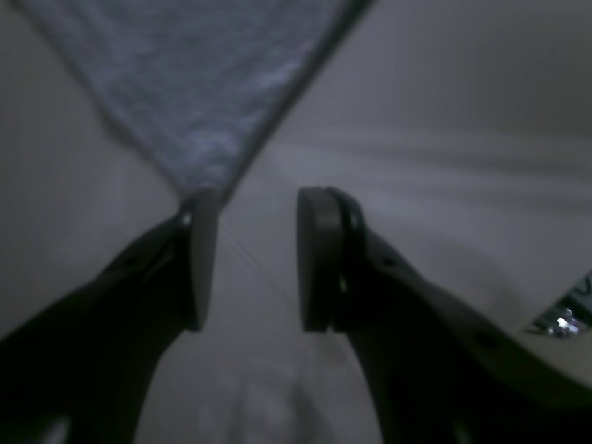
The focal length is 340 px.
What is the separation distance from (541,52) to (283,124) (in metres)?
0.11

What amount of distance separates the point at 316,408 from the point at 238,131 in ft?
0.49

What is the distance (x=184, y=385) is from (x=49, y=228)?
0.552 feet

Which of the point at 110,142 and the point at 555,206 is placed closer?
the point at 555,206

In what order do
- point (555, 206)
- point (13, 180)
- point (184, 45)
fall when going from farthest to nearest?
1. point (13, 180)
2. point (184, 45)
3. point (555, 206)

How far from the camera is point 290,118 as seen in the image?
0.17m

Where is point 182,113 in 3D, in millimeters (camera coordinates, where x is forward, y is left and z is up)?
(200, 69, 66)

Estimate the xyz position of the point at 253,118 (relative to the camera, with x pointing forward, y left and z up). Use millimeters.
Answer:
(181, 24, 56)

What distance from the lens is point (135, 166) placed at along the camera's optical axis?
21.4cm

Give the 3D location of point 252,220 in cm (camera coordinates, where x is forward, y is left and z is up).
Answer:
(18.0, 2.4, 0.1)

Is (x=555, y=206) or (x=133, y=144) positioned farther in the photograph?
(x=133, y=144)

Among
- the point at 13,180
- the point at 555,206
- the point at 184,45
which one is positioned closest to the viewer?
the point at 555,206

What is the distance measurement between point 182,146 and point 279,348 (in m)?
0.13

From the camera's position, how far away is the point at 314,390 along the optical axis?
6.58 inches

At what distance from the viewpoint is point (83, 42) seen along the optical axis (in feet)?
0.78

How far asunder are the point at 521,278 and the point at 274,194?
0.11 metres

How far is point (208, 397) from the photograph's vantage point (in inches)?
7.58

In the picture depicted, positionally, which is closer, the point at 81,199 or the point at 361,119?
the point at 361,119

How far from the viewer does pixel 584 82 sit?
0.424 ft

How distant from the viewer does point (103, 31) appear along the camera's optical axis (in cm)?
22.9

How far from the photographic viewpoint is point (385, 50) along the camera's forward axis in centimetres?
15.5

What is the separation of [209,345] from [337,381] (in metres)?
0.08

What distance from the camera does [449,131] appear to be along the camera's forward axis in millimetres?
145
